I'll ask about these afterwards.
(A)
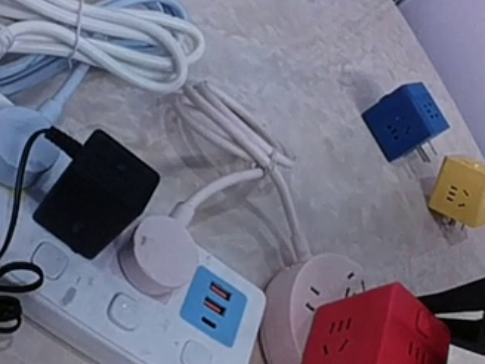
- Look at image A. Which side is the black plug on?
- Left.
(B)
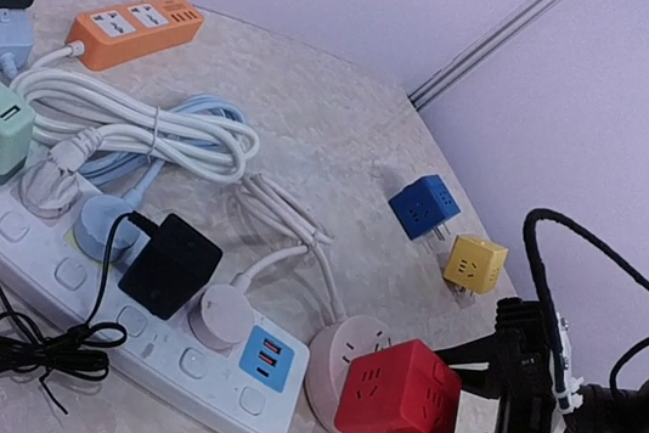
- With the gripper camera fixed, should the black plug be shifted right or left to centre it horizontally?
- Right.
